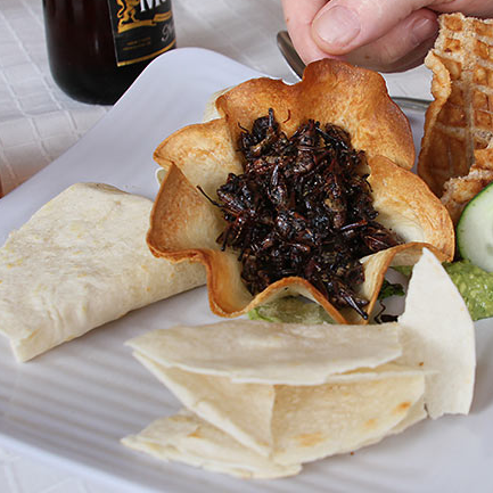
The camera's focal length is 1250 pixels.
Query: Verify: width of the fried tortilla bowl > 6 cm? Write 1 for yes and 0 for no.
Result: 1
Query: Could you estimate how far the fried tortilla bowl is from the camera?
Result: Depth: 51.7 cm.
